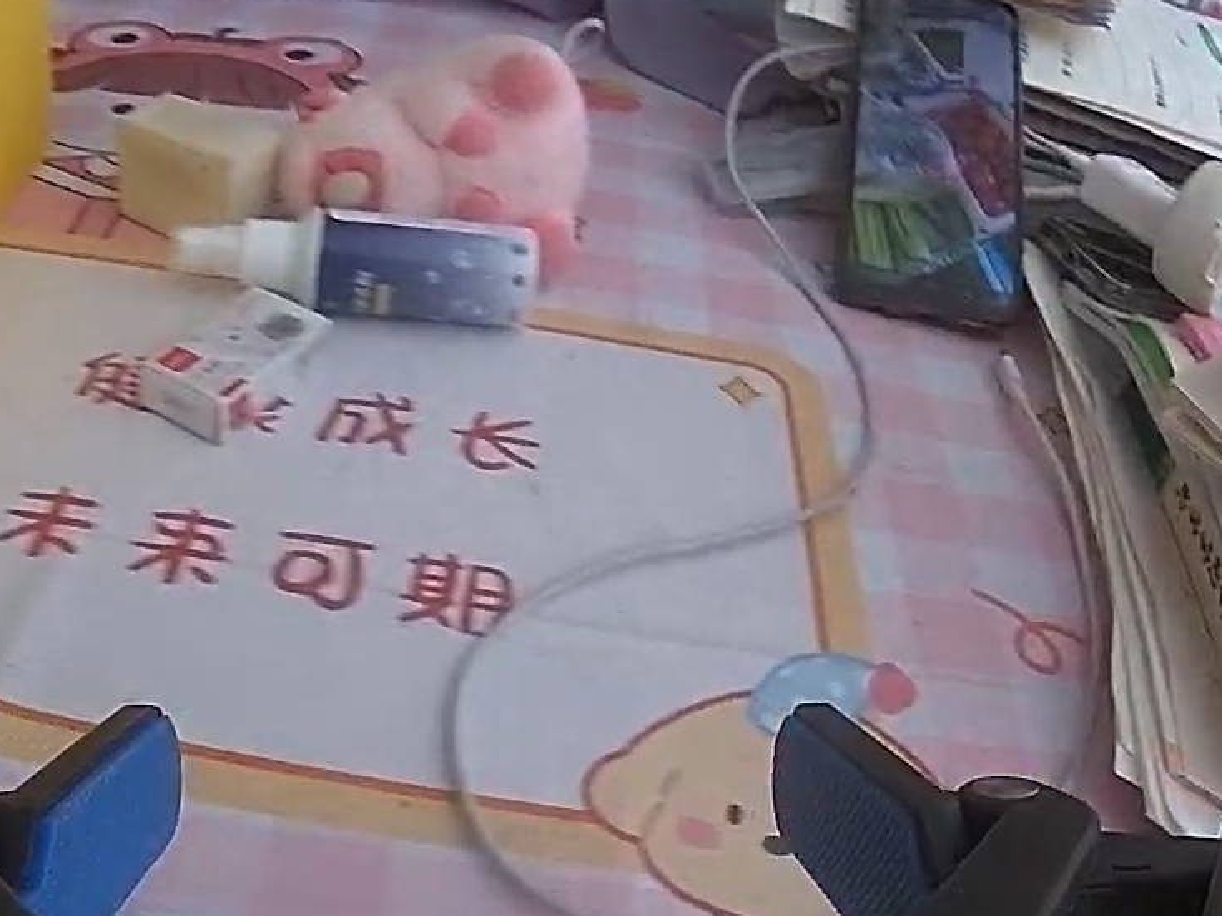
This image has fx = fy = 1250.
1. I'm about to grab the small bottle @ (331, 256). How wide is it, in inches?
1.3 in or so.
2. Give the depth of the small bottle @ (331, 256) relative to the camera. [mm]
Looks like 382 mm.
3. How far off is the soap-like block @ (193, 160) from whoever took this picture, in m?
About 0.403 m from the camera.
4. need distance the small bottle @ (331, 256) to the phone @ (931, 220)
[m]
I'd say 0.236 m.
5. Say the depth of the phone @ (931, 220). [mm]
It's roughly 455 mm from the lens.
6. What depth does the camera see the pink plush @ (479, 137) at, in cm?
About 40.2 cm.
